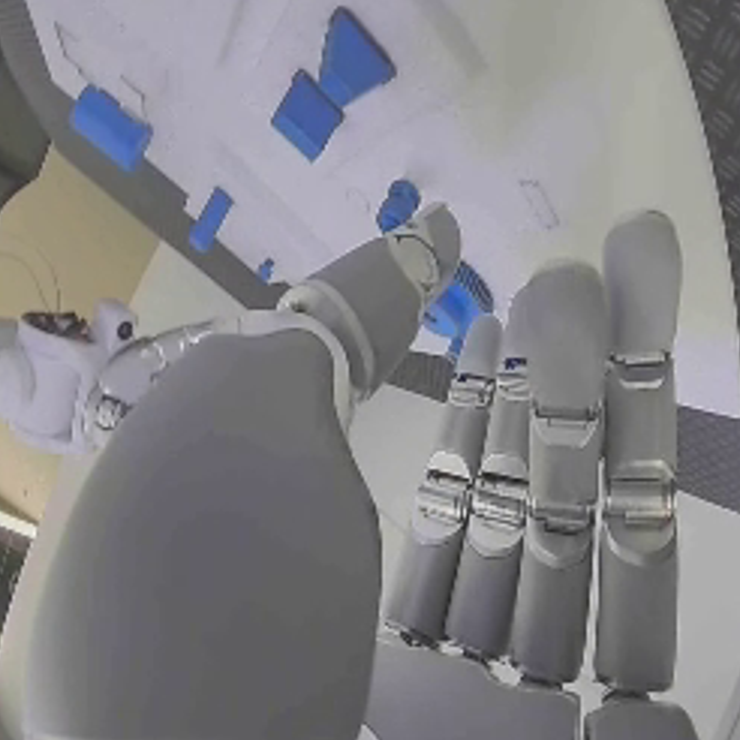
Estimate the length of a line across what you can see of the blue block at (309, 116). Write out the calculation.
Physical size ≈ 1.9 cm
Endpoints: (286, 96), (328, 134)
Size in the image = √((328 − 286)² + (134 − 96)²) = 57 px
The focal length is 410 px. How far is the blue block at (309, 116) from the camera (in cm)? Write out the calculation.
Depth = focal length × physical size / size in the image = 410 × 1.9 / 57 = 13.7 cm
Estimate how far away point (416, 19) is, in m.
0.093
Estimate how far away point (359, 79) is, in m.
0.106
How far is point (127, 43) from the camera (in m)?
0.165
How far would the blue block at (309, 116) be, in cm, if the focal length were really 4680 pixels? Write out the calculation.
Depth = focal length × physical size / size in the image = 4680 × 1.9 / 57 = 156.0 cm
